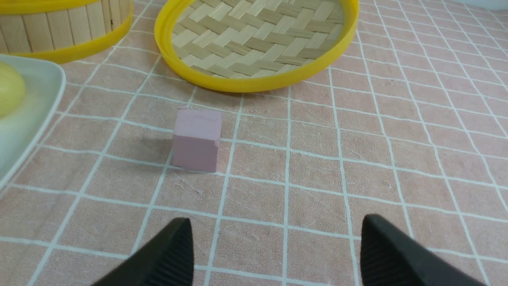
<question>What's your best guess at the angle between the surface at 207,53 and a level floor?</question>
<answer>8 degrees.</answer>
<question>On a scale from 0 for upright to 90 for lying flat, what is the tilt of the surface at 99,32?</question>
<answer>0 degrees.</answer>
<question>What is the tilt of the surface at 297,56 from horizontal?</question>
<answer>26 degrees.</answer>
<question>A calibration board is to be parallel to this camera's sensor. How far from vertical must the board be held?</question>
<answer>43 degrees.</answer>
